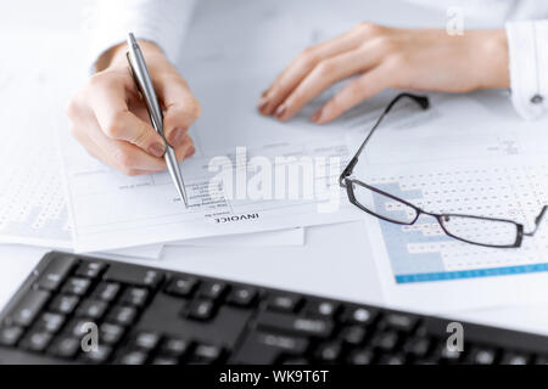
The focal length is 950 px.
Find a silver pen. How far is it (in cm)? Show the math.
Position in the image: (154, 110)
Opposite edges: (129, 33), (186, 206)
Size in the image = √((186 − 129)² + (206 − 33)²) = 182 px
Physical size ≈ 13.0 cm
Depth = focal length × physical size ÷ size in the image = 950 × 13.0 ÷ 182 = 67.9 cm
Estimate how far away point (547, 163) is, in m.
0.682
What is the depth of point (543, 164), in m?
0.682
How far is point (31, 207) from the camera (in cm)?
68.1
